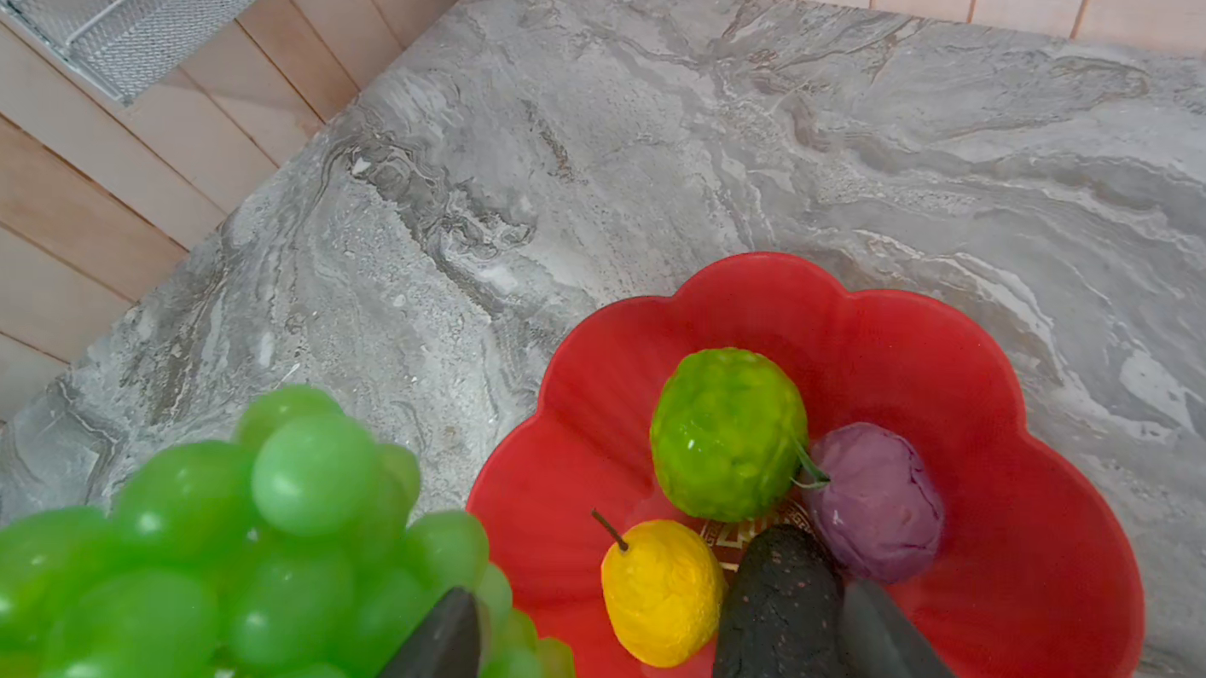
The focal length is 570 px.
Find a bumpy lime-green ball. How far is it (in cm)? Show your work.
Position in the image: (729, 437)
Endpoints: (652, 459), (805, 411)
Size in pixels = sqrt((805 - 652)^2 + (459 - 411)^2) = 160 px
Actual size: about 6.8 cm
Depth = focal length * actual size / size in pixels = 570 * 6.8 / 160 = 24.2 cm
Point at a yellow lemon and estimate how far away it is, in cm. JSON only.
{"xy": [663, 593], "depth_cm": 22.3}
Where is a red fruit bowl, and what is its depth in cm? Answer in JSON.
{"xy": [1028, 584], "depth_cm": 21.1}
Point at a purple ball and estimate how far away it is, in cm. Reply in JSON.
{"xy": [880, 501], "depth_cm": 21.4}
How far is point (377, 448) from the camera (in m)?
0.114
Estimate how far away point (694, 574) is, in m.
0.229
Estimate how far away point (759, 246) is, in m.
0.360
